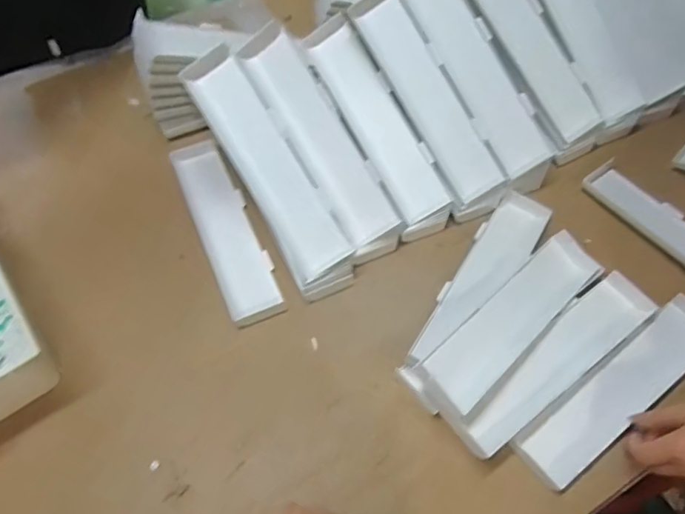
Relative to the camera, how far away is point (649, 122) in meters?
0.89

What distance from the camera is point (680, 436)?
0.53 m

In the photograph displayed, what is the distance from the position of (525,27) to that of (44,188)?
82.0 cm

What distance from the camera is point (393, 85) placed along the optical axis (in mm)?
779

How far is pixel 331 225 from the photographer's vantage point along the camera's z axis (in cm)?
71.2

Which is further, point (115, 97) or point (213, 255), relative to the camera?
point (115, 97)

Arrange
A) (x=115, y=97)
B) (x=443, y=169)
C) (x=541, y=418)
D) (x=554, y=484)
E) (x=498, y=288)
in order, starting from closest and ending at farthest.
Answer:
(x=554, y=484)
(x=541, y=418)
(x=498, y=288)
(x=443, y=169)
(x=115, y=97)

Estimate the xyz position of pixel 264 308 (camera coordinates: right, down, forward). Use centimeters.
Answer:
(-10.8, 7.2, 70.1)

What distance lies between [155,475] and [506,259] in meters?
0.54

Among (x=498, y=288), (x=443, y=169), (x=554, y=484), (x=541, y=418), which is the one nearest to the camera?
(x=554, y=484)

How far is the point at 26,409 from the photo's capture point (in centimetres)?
63.2

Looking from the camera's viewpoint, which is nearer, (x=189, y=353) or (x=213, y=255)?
(x=189, y=353)

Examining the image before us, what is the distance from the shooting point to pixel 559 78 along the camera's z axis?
0.82m

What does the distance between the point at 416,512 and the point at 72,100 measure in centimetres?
88.6

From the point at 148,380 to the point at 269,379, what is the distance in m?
0.15

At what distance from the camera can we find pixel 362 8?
29.77 inches

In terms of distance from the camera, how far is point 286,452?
0.62 metres

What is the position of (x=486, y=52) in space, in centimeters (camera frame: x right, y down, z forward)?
(21.1, -29.7, 76.8)

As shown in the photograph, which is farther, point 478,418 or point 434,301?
point 434,301

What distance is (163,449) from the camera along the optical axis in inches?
23.85

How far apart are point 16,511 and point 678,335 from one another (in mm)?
852

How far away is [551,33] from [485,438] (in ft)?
2.04

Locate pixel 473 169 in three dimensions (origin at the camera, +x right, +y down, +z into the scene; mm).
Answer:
(195, -129, 769)
